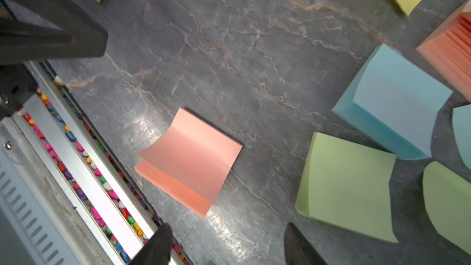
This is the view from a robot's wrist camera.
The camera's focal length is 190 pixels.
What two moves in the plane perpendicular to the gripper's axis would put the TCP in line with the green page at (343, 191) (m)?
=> Right: 0.11 m, then down: 0.04 m
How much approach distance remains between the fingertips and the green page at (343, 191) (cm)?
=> Around 7 cm
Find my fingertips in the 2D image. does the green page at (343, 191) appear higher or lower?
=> Higher
